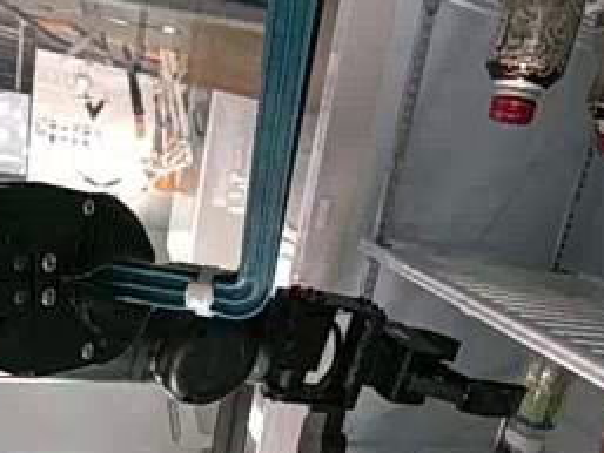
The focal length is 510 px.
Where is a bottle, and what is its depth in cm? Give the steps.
Location: (520, 78)
Opposite edges: (492, 49), (565, 67)
Size in pixels = sqrt((565 - 492)^2 + (67 - 49)^2) = 75 px
Physical size: about 5.9 cm
Depth = focal length * physical size / size in pixels = 510 * 5.9 / 75 = 40.1 cm
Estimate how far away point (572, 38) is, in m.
0.406
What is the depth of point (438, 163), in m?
0.616
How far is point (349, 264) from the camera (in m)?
0.613
